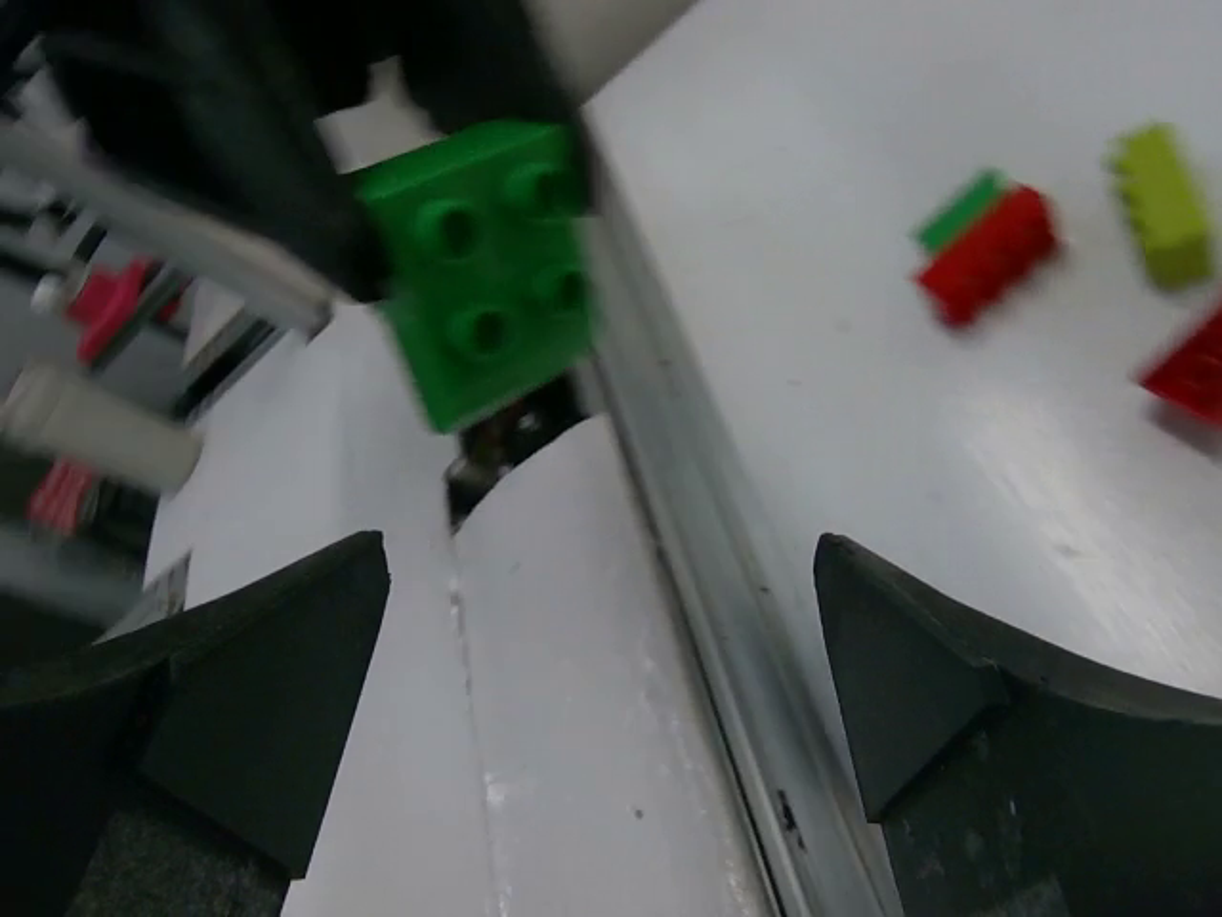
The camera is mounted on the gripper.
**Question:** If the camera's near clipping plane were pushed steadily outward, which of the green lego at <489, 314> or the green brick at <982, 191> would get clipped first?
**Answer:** The green lego

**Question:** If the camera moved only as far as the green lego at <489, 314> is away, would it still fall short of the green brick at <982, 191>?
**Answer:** Yes

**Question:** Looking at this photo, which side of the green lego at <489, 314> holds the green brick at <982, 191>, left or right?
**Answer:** Right

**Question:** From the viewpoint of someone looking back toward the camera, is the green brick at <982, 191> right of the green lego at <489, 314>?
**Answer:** No

